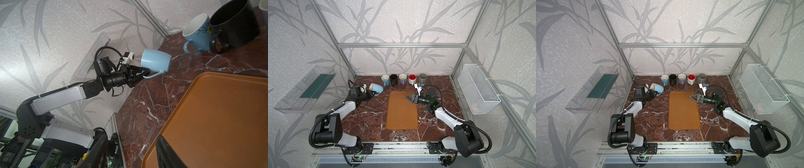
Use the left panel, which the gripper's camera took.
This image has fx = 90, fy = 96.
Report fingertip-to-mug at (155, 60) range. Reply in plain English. The mug at (155, 60) is 30.6 centimeters away.
